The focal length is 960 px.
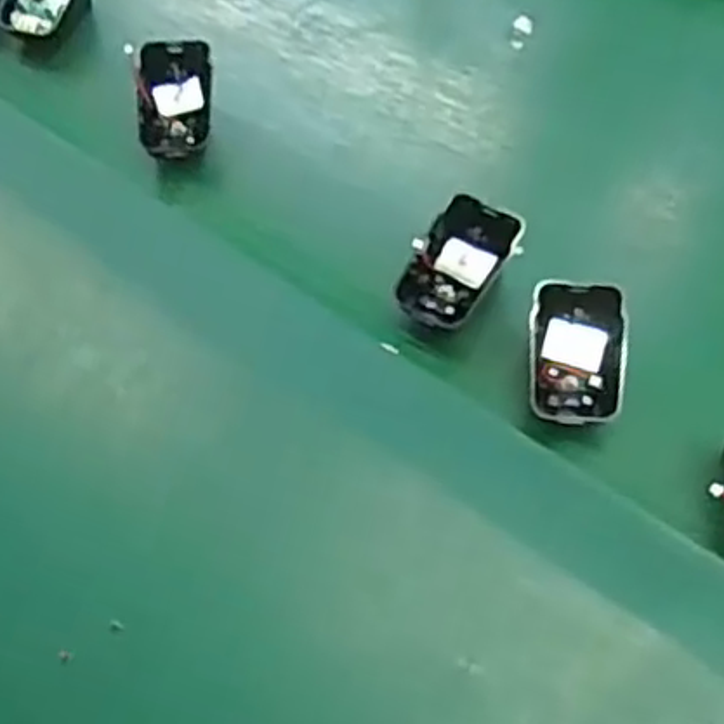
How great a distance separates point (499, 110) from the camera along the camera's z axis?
2.063ft

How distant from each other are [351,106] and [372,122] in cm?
1.9

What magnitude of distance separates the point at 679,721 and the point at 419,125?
1.229 ft

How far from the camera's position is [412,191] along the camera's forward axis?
1.917 feet

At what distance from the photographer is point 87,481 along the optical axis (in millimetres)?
475

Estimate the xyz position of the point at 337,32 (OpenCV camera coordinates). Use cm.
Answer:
(-1.9, -20.9, 67.1)

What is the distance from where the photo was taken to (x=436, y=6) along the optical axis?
0.69 metres

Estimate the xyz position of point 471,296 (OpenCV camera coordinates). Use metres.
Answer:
(0.054, -0.031, 0.518)

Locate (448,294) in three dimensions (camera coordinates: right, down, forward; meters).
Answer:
(0.043, -0.032, 0.522)

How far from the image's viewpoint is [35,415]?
49.3 centimetres

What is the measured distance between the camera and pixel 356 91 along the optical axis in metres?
0.63

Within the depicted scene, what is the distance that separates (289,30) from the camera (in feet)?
2.19

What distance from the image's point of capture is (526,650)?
16.39 inches

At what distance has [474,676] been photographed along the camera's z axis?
16.35 inches
